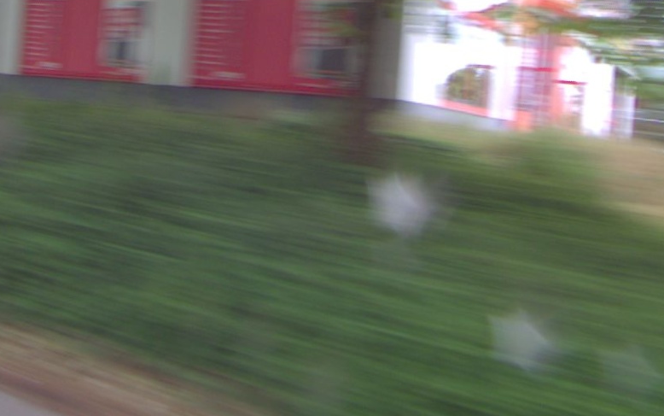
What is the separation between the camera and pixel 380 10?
21.0 ft

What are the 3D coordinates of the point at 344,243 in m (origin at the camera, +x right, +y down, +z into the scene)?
(0.06, 0.20, 5.05)

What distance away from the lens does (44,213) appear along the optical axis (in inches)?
199

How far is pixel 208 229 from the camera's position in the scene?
479 cm

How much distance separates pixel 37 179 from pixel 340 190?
2.07 metres

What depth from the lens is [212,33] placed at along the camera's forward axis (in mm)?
15145

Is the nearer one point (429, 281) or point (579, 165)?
point (429, 281)

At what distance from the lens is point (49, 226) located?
5.19 m

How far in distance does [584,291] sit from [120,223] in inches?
109

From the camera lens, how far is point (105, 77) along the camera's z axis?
16.3 metres

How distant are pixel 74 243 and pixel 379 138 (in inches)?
102

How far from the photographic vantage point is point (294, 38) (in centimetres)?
1445

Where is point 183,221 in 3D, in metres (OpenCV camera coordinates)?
(-0.89, 0.08, 4.98)

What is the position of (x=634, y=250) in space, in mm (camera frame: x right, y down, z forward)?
(1891, 246, 5553)

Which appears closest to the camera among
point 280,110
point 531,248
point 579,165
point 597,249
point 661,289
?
point 661,289

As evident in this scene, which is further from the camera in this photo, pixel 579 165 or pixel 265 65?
pixel 265 65

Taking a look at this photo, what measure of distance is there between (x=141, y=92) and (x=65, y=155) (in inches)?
361

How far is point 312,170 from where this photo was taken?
6.36 metres

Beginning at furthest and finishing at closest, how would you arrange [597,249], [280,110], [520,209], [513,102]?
1. [513,102]
2. [280,110]
3. [520,209]
4. [597,249]

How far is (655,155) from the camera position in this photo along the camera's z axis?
1112 centimetres

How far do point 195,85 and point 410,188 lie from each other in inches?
383

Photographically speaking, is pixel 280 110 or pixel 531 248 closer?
pixel 531 248

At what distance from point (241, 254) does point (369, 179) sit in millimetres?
1693
